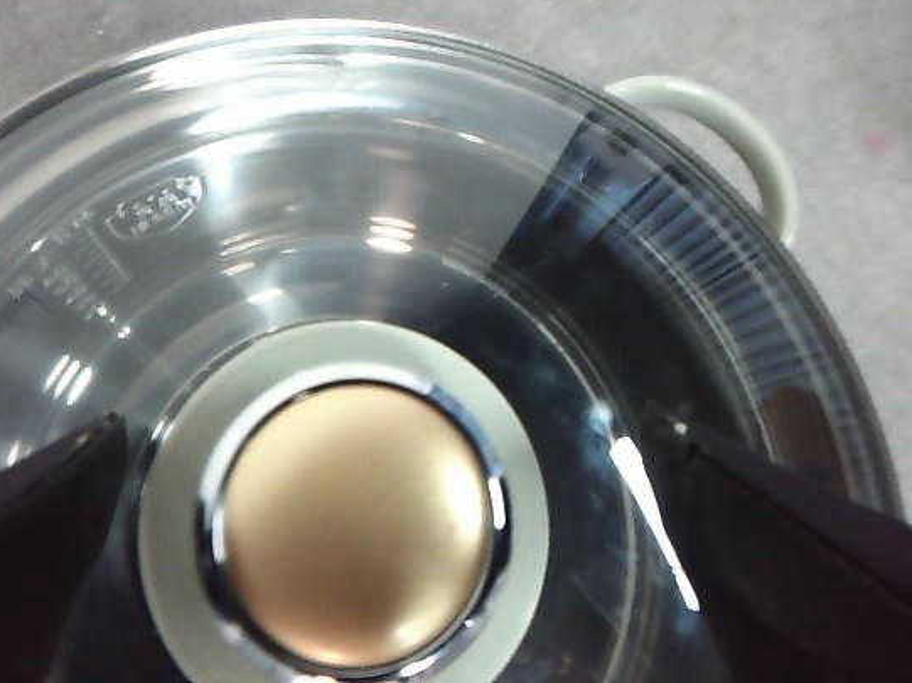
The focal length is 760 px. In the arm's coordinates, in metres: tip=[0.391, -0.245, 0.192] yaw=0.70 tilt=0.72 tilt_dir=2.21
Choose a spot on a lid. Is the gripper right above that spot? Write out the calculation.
Lid: pixel (243, 228)
Spot straight below the gripper: (384, 434)
Offset right in the picture ≈ -0.038 m
Offset up in the picture ≈ 0.071 m
Picture right, in the arm's axes = (cos(yaw), sin(yaw)) = (cos(0.70), sin(0.70)) = (0.765, 0.644)
Picture up, in the arm's axes = (-sin(yaw), cos(yaw)) = (-0.644, 0.765)
Move = offset right × picture right + offset up × picture up = -0.038 × (0.765, 0.644) + 0.071 × (-0.644, 0.765) = (-0.075, 0.030) m
Goal = tip + move = (0.391, -0.245) + (-0.075, 0.030) = (0.316, -0.215) m
Distance to move = √((-0.075)² + 0.030²) = 0.081 m
Lined up (within 0.02 m)? 0.081 ≥ 0.02, so no
